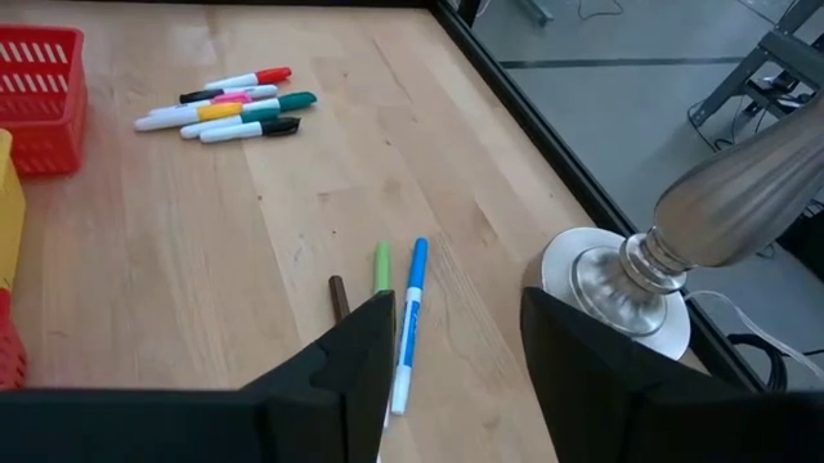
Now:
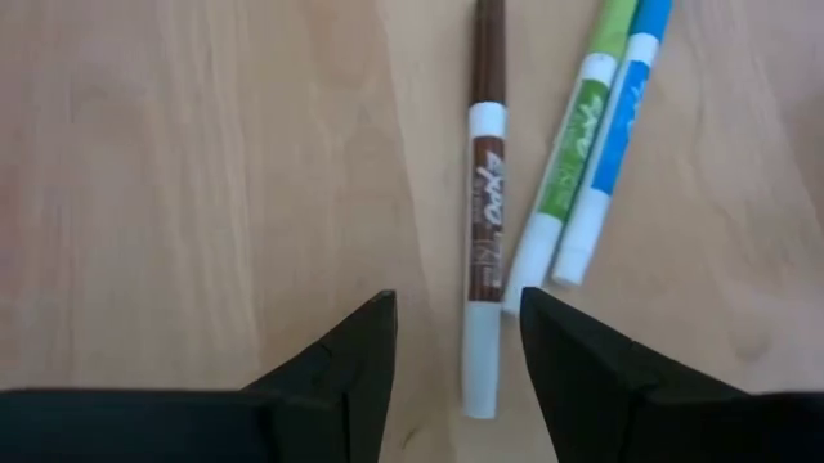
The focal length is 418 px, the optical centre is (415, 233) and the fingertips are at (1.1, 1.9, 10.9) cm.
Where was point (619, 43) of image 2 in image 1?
[404, 293]
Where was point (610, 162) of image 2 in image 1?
[409, 350]
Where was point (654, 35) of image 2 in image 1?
[419, 287]
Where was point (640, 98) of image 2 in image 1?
[418, 319]
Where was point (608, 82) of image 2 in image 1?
[402, 312]
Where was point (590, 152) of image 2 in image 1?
[400, 347]
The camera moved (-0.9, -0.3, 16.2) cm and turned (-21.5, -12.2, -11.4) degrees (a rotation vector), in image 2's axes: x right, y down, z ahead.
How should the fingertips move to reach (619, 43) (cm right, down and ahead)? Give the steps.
Match in image 1: (404, 293)
Lens distortion: small
Without the rotation = (404, 293) rotated by (21.5, 12.2, 11.4) degrees = (499, 140)
Shift in x = 499 − 619 = -120 px
Pixels from centre = 499 − 415 = 84 px
Depth = (focal length × move right − pixels from centre × move ahead) ÷ shift = (418 × (-0.9) − 84 × 16.2) ÷ (-120) = (-376.2 − 1360.8) ÷ (-120) = -1737 ÷ (-120) = 14.5 cm
Right of the camera ≈ 7.2 cm
Down from the camera ≈ -6.7 cm
Offset = (right, down, depth) − fingertips = (7.2, -6.7, 14.5) − (1.1, 1.9, 10.9) = (6.1, -8.6, 3.6) cm
Between the fingers? no
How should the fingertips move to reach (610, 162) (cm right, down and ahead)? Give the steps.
Match in image 1: (409, 350)
Lens distortion: small
Without the rotation = (409, 350) rotated by (21.5, 12.2, 11.4) degrees = (491, 197)
Shift in x = 491 − 610 = -119 px
Pixels from centre = 491 − 415 = 76 px
Depth = (focal length × move right − pixels from centre × move ahead) ÷ shift = (418 × (-0.9) − 76 × 16.2) ÷ (-119) = (-376.2 − 1231.2) ÷ (-119) = -1607.4 ÷ (-119) = 13.5 cm
Right of the camera = (x − centre x) × depth ÷ focal length = (610 − 415) × 13.5 ÷ 418 = 6.3 cm
Down from the camera = (y − centre y) × depth ÷ focal length = (162 − 233) × 13.5 ÷ 418 = -2.3 cm
Offset = (right, down, depth) − fingertips = (6.3, -2.3, 13.5) − (1.1, 1.9, 10.9) = (5.2, -4.2, 2.6) cm
Between the fingers? no
